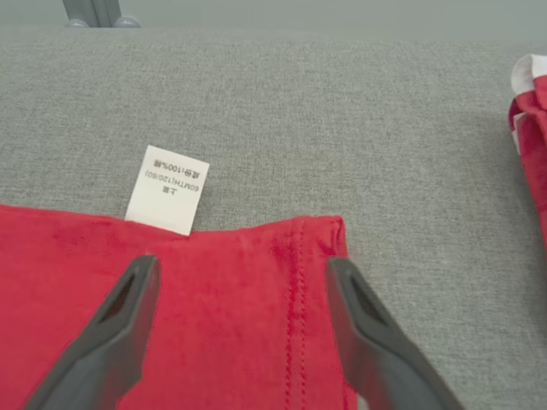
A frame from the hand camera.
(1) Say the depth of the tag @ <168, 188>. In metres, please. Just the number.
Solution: 0.165
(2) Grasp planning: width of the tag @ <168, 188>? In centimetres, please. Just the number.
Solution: 2.6
